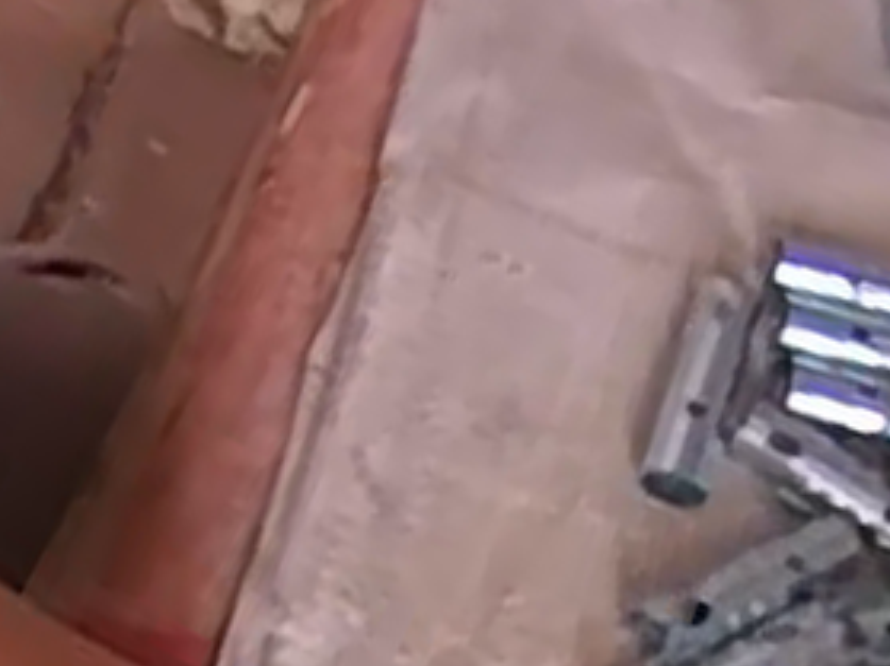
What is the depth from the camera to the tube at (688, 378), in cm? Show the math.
Opposite edges: (725, 275), (664, 505)
Physical span across the line of sight: about 3.8 cm
Span in the image = sqrt((725 - 664)^2 + (505 - 275)^2) = 238 px
Focal length: about 2220 px
Depth = focal length * physical span / span in the image = 2220 * 3.8 / 238 = 35.4 cm
